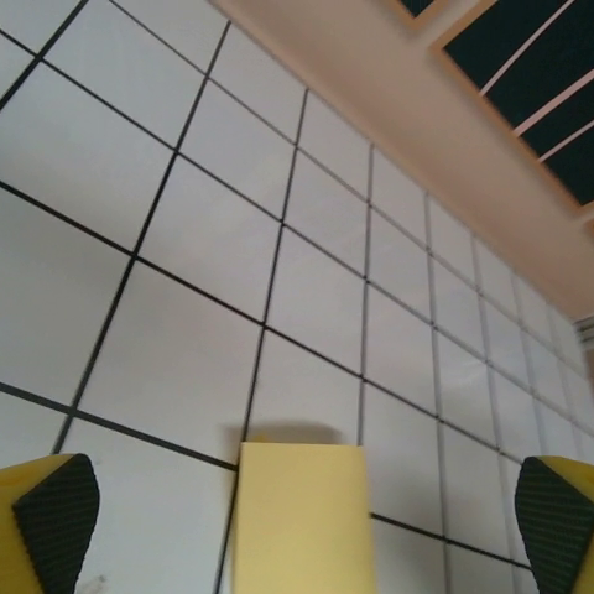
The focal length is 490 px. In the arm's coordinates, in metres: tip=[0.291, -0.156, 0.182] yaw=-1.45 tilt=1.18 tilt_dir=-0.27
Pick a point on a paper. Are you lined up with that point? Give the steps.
Paper: at (302, 520)
Going straight down, the gripper lands at: (24, 545)
Gap right in the picture ≈ 0.141 m
Gap up in the picture ≈ 0.021 m
Picture right, in the arm's axes = (cos(yaw), sin(yaw)) = (cos(-1.45), sin(-1.45)) = (0.121, -0.993)
Picture up, in the arm's axes = (-sin(yaw), cos(yaw)) = (0.993, 0.121)
Move = gap right · picture right + gap up · picture up = 0.141 · (0.121, -0.993) + 0.021 · (0.993, 0.121) = (0.038, -0.137) m
Goal = tip + move = (0.291, -0.156) + (0.038, -0.137) = (0.329, -0.293) m
Distance to move = √(0.038² + (-0.137)²) = 0.142 m
Lined up (within 0.02 m)? 0.142 ≥ 0.02, so no
